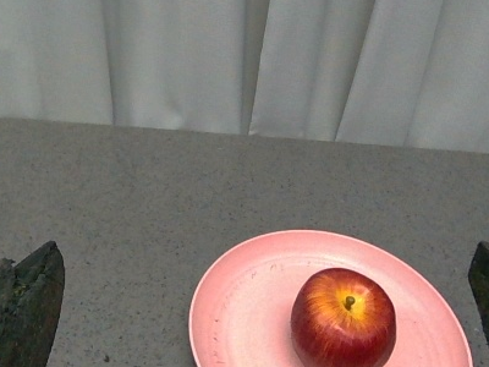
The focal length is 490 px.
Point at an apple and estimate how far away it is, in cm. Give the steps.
Position in the image: (344, 319)
Edges: (291, 326), (395, 326)
Size in pixels = 395 - 291 = 104 px
Real size ≈ 7.5 cm
Depth = focal length × real size / size in pixels = 490 × 7.5 / 104 = 35.3 cm
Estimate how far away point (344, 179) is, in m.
0.628
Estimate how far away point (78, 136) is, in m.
0.684
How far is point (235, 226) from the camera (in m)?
0.537
